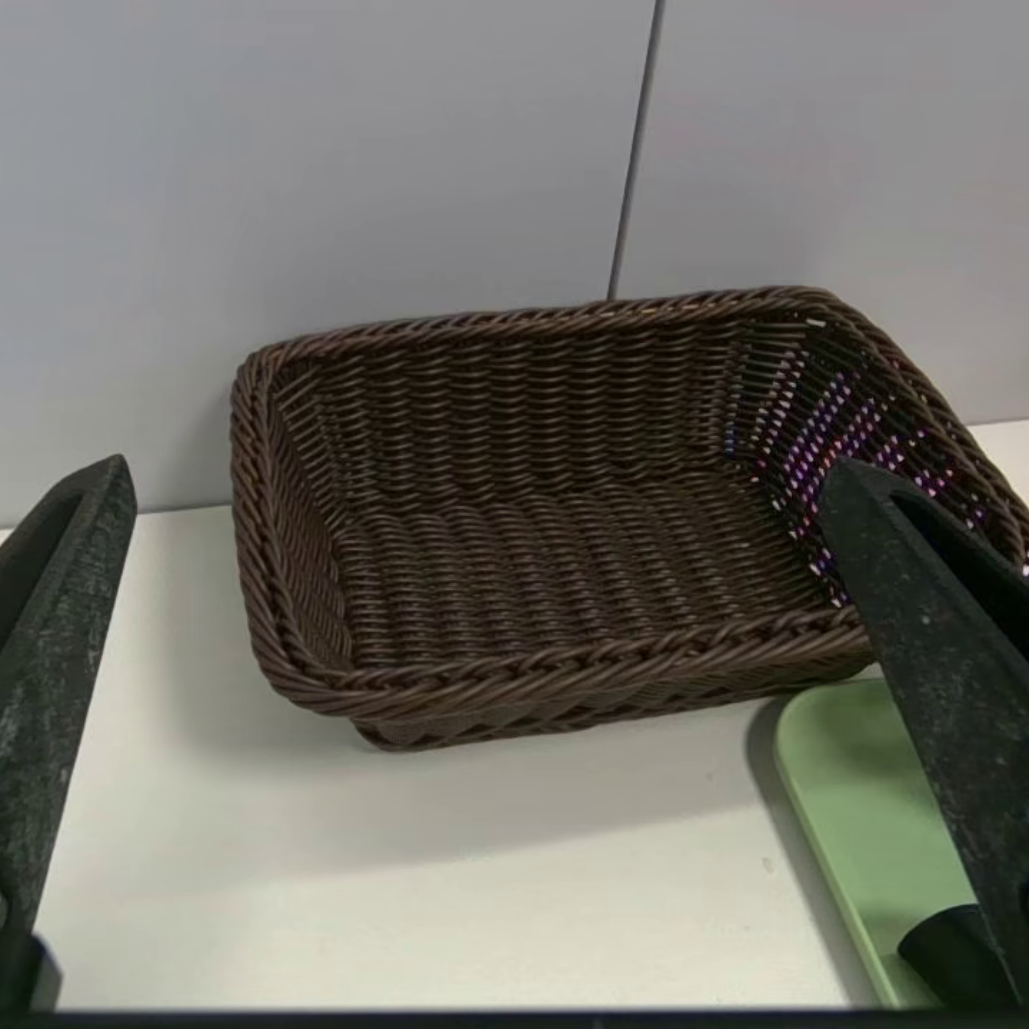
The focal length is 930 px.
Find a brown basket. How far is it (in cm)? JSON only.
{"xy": [526, 476], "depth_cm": 47.8}
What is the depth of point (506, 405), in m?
0.452
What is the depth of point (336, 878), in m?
0.358
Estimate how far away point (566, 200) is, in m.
0.401
